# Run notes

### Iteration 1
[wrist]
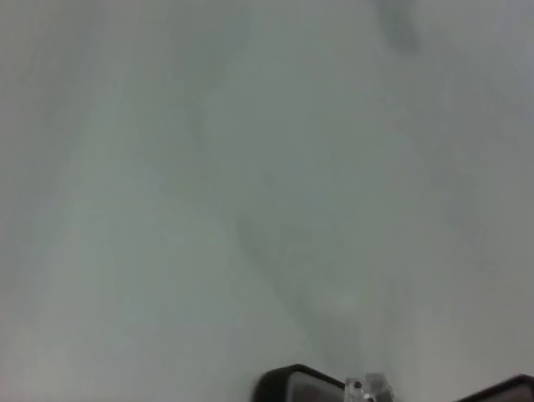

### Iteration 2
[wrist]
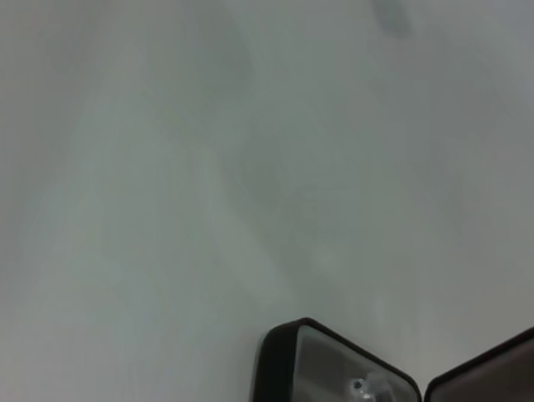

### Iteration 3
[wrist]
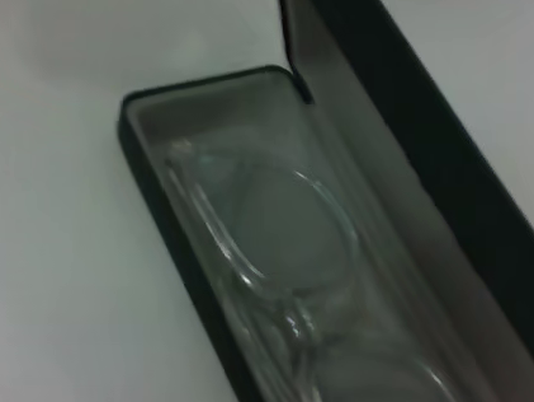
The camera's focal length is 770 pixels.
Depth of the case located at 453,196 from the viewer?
17.7cm

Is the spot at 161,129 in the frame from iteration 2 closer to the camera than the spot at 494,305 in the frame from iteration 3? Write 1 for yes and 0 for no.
0

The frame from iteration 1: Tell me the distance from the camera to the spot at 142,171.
22.3cm

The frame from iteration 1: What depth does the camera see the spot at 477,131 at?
38.6cm

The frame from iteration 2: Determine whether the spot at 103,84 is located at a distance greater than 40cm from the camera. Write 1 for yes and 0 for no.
0

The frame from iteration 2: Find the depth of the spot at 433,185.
33.5cm

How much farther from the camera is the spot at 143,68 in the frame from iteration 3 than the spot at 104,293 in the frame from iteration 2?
7.4cm

